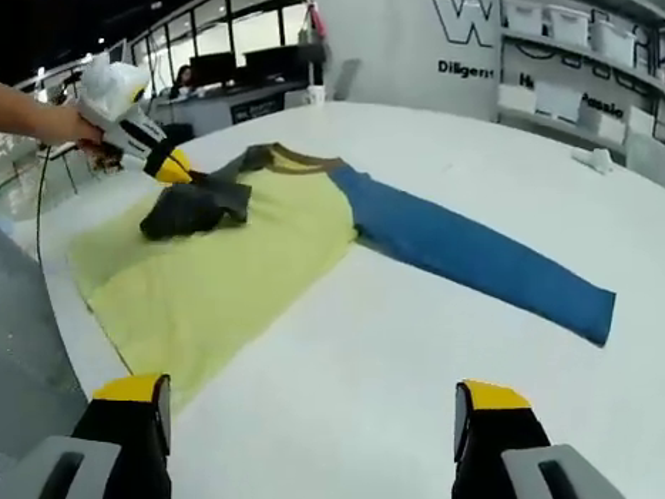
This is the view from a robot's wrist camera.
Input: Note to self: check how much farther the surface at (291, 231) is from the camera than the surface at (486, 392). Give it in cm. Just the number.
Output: 24.4
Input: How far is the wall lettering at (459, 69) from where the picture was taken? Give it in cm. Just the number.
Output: 210.4
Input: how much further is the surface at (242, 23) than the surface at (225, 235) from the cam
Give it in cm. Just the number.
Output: 304.9
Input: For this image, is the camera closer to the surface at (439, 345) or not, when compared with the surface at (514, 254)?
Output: Yes.
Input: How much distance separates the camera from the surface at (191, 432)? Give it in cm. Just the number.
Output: 15.0
